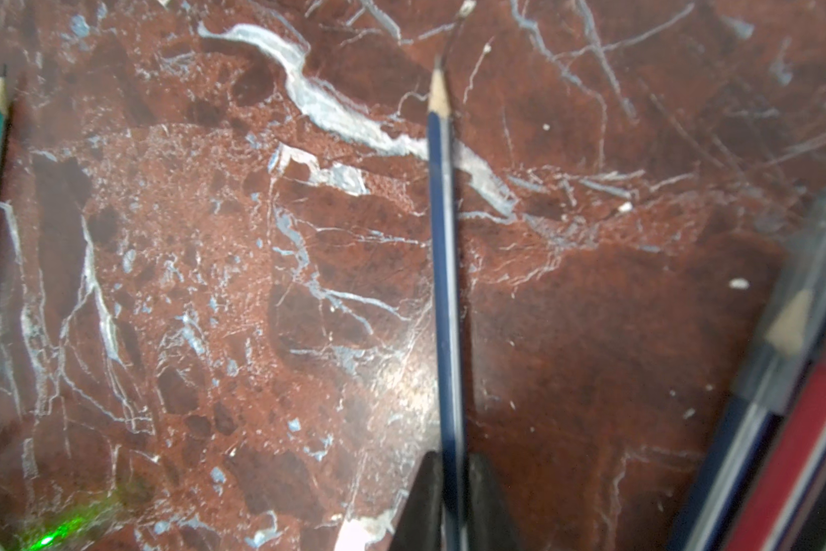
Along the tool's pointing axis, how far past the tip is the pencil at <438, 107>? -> 4 centimetres
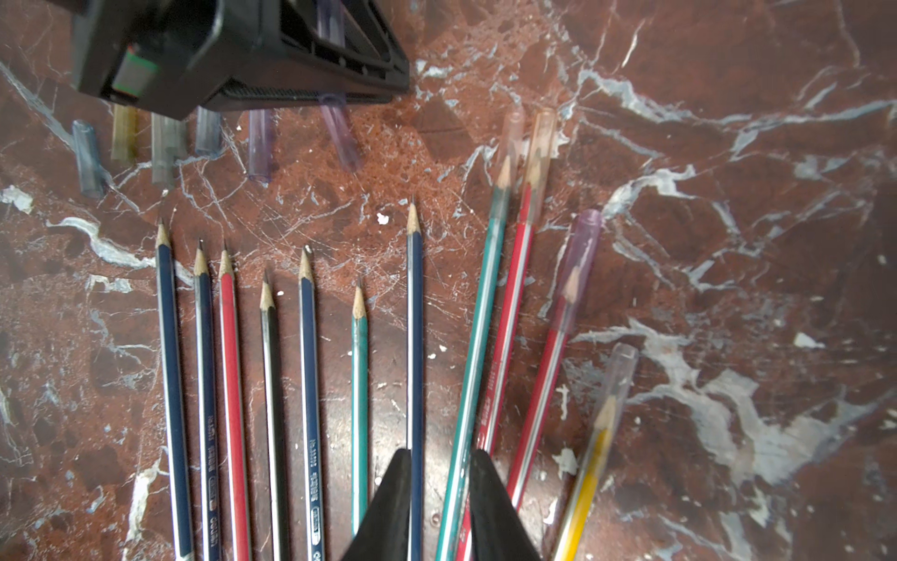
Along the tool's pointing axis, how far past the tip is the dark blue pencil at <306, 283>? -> 7 centimetres
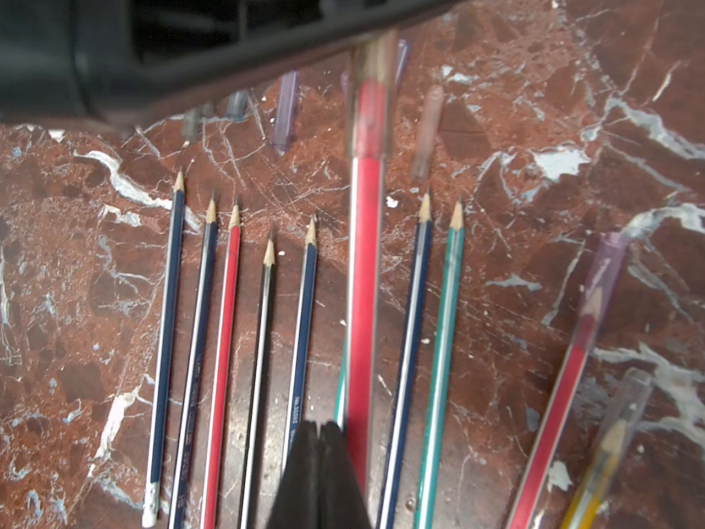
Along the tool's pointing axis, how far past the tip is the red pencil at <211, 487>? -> 5 centimetres
